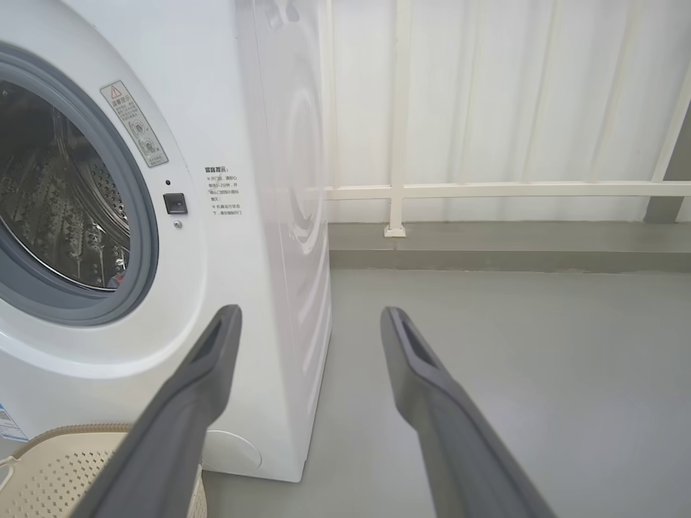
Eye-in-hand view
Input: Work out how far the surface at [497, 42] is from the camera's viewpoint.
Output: 43.4 in
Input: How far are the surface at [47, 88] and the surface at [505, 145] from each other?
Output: 47.6 in
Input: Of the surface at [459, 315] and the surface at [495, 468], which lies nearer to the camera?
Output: The surface at [495, 468]
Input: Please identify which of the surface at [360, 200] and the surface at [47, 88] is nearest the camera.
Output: The surface at [47, 88]
